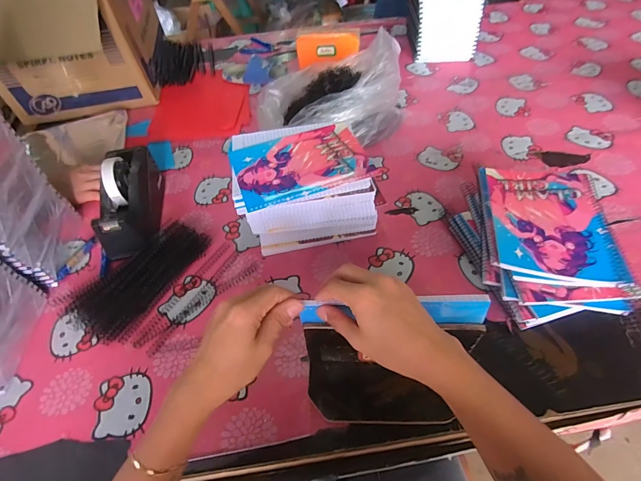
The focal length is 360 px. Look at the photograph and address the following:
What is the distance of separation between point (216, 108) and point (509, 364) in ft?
2.786

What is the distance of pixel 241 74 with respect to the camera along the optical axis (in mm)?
978

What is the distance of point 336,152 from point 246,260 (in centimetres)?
23.4

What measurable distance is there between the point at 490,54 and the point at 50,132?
1.251m

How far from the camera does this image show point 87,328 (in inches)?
21.29

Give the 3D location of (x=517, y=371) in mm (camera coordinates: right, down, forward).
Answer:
(255, 170, 464)

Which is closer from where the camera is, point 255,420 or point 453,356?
point 453,356

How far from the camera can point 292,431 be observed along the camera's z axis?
44.2 centimetres

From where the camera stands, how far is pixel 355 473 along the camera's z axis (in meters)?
0.442

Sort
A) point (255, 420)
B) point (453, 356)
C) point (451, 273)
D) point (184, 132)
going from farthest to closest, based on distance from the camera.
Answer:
1. point (184, 132)
2. point (451, 273)
3. point (255, 420)
4. point (453, 356)

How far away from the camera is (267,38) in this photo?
3.917 feet

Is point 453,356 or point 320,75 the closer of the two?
point 453,356

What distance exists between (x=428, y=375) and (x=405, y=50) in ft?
3.488

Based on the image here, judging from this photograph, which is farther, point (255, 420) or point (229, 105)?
point (229, 105)

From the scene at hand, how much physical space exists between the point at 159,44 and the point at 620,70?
1.286m

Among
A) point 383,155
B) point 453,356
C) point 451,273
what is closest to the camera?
point 453,356

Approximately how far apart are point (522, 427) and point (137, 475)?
330 millimetres

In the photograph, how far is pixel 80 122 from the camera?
3.245ft

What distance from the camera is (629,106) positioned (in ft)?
2.681

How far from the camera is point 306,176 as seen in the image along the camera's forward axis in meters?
0.524

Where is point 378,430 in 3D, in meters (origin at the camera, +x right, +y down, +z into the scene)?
(0.070, 0.230, 0.433)

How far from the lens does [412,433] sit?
42.8 centimetres

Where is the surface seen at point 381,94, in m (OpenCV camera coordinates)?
(0.120, -0.289, 0.708)
